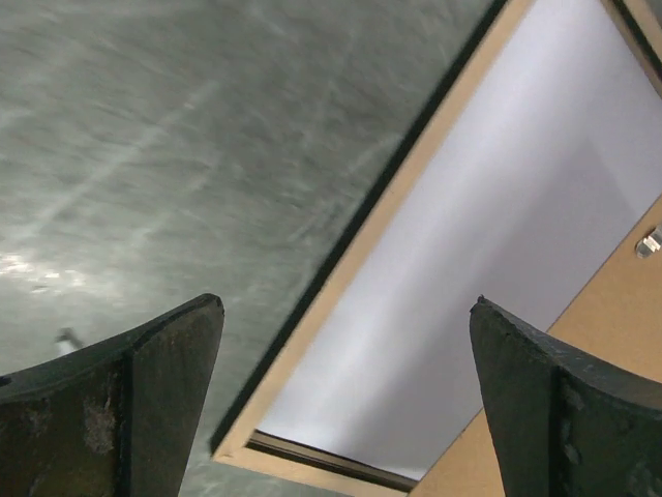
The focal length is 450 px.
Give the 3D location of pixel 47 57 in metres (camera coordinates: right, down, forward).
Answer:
(-0.137, -0.092, 0.225)

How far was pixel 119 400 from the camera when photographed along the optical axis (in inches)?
3.50

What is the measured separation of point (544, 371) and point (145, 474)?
0.289 ft

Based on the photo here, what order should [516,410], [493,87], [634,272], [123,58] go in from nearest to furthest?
[516,410] → [634,272] → [123,58] → [493,87]

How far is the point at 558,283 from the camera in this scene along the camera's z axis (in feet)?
1.290

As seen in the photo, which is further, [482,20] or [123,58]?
[482,20]

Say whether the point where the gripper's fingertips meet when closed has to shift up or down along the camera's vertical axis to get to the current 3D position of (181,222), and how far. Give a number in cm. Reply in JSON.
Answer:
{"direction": "up", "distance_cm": 3.4}

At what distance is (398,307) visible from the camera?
1.112 ft

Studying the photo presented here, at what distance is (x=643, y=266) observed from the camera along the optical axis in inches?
7.85

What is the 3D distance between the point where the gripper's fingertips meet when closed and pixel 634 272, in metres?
0.149

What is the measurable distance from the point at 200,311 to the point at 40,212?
6.47 inches

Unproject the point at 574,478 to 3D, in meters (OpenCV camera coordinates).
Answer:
(0.042, 0.040, 0.073)

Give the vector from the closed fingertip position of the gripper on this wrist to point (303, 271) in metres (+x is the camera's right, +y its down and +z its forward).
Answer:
(-0.022, -0.003, 0.154)

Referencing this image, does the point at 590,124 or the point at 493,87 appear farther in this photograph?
the point at 590,124

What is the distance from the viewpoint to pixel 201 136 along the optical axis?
25.8cm

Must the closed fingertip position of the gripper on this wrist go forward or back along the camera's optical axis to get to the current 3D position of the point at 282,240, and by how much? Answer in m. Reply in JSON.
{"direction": "forward", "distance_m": 0.143}

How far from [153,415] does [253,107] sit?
20.0 centimetres

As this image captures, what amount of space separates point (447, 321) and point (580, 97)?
8.22 inches

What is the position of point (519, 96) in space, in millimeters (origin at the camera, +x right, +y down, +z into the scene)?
(141, -113, 323)

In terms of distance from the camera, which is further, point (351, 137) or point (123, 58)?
point (351, 137)

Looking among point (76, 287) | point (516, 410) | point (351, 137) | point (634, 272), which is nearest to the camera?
point (516, 410)

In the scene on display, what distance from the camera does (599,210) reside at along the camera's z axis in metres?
0.385

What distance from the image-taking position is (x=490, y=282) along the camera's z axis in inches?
14.35

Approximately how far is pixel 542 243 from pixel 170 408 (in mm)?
346

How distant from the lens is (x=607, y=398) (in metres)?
0.065

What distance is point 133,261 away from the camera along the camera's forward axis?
0.870ft

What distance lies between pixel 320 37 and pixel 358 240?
0.410 feet
